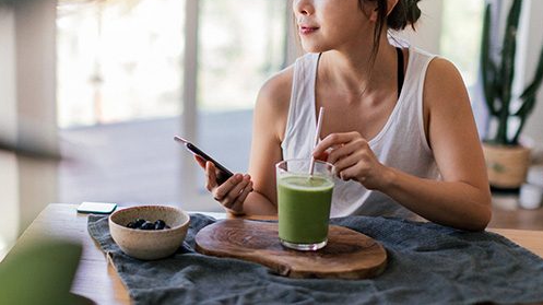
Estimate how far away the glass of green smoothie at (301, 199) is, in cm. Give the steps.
Opposite edges: (305, 158), (305, 251)
Physical size ≈ 14.2 cm
Size in pixels = 251 − 158 = 93 px
Focal length ≈ 750 px
Distance = focal length × physical size ÷ size in pixels = 750 × 14.2 ÷ 93 = 114.5 cm
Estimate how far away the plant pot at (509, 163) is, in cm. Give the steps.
Opposite edges: (483, 155), (530, 155)
Physical size ≈ 22.3 cm
Size in pixels = 530 − 483 = 47 px
Distance = focal length × physical size ÷ size in pixels = 750 × 22.3 ÷ 47 = 355.9 cm
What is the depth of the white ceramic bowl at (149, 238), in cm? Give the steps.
Opposite edges: (108, 229), (188, 229)
Physical size ≈ 11.8 cm
Size in pixels = 188 − 108 = 80 px
Distance = focal length × physical size ÷ size in pixels = 750 × 11.8 ÷ 80 = 110.6 cm
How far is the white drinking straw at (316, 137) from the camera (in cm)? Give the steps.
Opposite edges: (322, 107), (310, 176)
Physical size ≈ 11.2 cm
Size in pixels = √((322 − 310)² + (176 − 107)²) = 70 px
Distance = focal length × physical size ÷ size in pixels = 750 × 11.2 ÷ 70 = 120.0 cm
